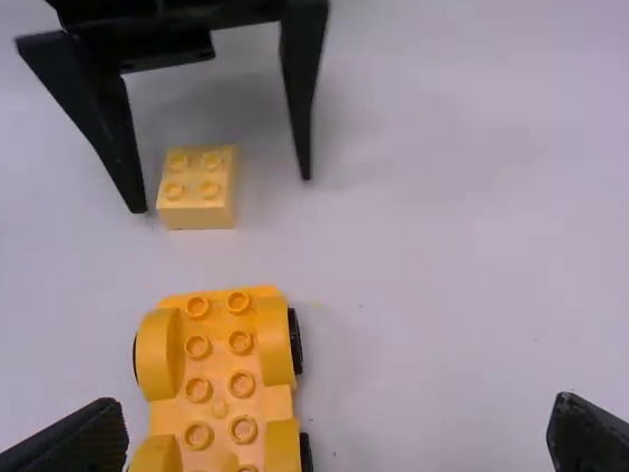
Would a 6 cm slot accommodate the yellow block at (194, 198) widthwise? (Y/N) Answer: Y
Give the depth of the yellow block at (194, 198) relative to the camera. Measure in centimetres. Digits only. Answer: 20.4
